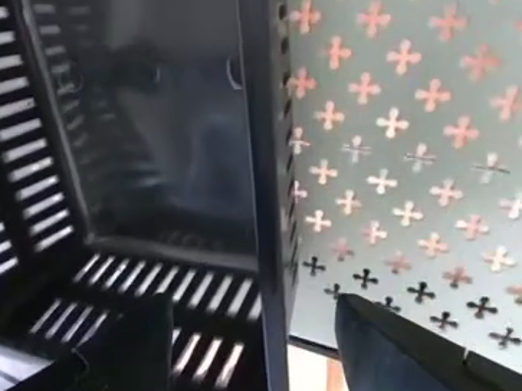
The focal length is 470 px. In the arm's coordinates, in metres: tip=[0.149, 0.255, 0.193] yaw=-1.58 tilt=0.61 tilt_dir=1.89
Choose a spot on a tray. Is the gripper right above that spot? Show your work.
Tray: at (111, 190)
Where the gripper would land: (434, 117)
Gap right in the picture ~ -0.207 m
Gap up in the picture ~ -0.078 m
Picture right, in the arm's axes = (cos(yaw), sin(yaw)) = (cos(-1.58), sin(-1.58)) = (-0.009, -1.000)
Picture up, in the arm's axes = (-sin(yaw), cos(yaw)) = (1.000, -0.009)
Move = gap right * picture right + gap up * picture up = -0.207 * (-0.009, -1.000) + (-0.078) * (1.000, -0.009) = (-0.076, 0.208) m
New position = tip + move = (0.149, 0.255) + (-0.076, 0.208) = (0.073, 0.463) m
Distance to move = sqrt((-0.076)**2 + 0.208**2) = 0.221 m
Lined up (within 0.02 m)? 0.221 >= 0.02, so no
